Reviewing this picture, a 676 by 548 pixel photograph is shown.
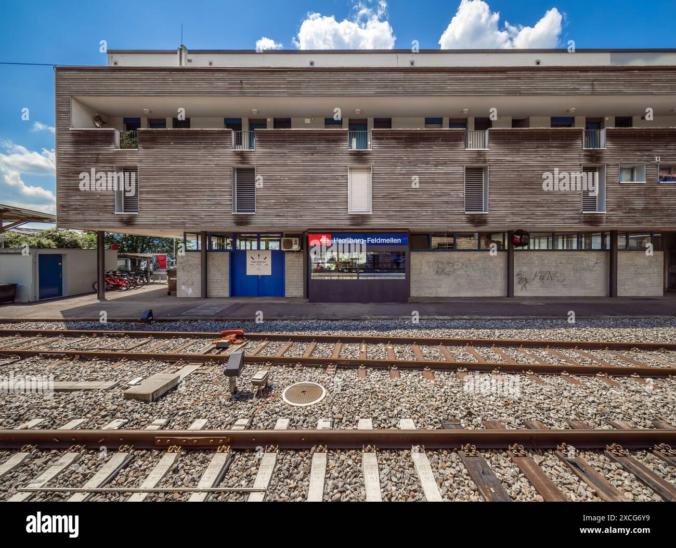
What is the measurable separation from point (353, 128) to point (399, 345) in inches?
536

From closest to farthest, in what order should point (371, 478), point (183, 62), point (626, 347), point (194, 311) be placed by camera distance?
1. point (371, 478)
2. point (626, 347)
3. point (194, 311)
4. point (183, 62)

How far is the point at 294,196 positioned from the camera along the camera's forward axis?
13.9 metres

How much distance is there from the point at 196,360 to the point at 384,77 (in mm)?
15002

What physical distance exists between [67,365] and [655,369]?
1264cm

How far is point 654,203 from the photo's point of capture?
14.1 m

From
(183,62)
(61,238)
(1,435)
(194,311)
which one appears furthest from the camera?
(61,238)

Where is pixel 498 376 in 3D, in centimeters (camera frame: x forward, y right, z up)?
(559, 329, -209)

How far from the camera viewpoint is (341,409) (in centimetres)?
428

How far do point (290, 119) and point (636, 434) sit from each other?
18.2 meters

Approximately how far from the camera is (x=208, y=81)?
45.2ft

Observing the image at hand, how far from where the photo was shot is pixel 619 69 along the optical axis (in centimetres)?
1376

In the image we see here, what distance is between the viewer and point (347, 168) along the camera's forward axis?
13.8m

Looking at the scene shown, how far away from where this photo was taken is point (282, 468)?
10.3 ft

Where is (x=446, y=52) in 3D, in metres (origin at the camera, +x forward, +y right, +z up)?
(17.94, 7.11, 14.49)

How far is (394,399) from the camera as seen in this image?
15.1 feet

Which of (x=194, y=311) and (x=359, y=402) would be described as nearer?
(x=359, y=402)

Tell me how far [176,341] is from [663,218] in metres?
22.9

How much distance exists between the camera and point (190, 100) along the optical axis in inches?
559

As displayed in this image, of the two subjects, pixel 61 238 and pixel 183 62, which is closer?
pixel 183 62

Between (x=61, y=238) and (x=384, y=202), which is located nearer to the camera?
(x=384, y=202)

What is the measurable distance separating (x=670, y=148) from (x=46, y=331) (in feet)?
92.1

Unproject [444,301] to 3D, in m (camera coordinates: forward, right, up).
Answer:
(14.77, 5.74, -1.46)
